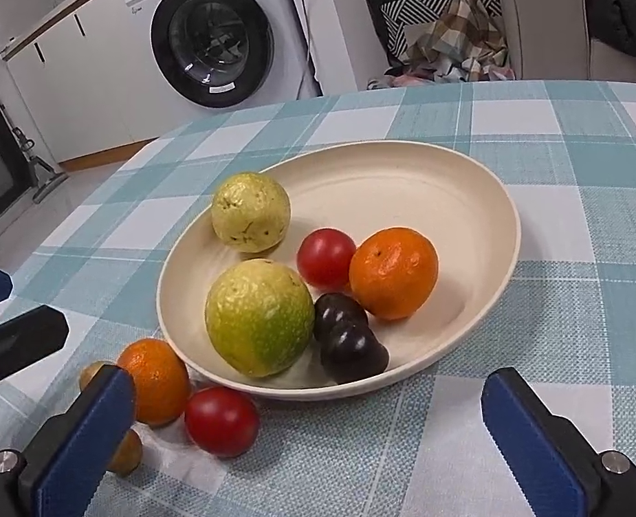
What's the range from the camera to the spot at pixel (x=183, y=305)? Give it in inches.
8.9 inches

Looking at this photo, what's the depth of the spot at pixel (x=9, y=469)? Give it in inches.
2.2 inches

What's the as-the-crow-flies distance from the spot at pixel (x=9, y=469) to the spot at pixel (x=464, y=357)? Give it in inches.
6.5 inches

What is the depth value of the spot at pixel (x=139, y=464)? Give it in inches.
6.6 inches

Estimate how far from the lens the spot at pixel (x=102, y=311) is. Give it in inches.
10.6 inches

